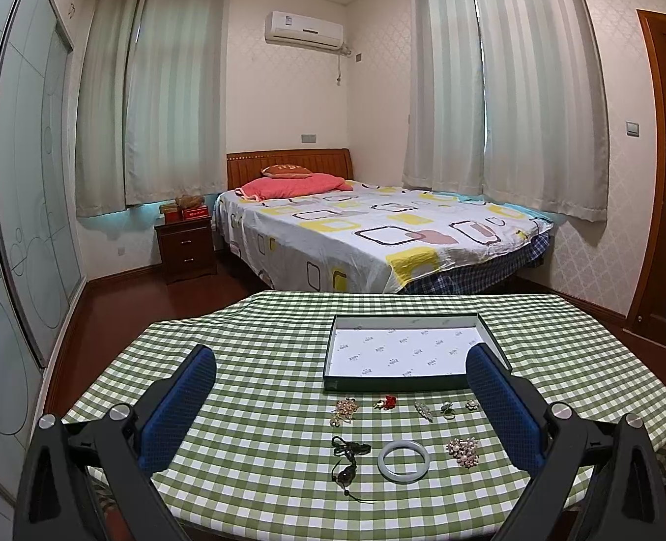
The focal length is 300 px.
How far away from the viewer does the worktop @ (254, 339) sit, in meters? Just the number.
0.636

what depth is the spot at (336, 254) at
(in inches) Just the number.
42.4

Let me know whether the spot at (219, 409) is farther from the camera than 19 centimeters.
yep

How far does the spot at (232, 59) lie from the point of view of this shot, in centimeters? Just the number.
219.9

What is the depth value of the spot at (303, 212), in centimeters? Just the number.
164.3

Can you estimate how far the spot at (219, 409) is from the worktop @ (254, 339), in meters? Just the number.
0.216

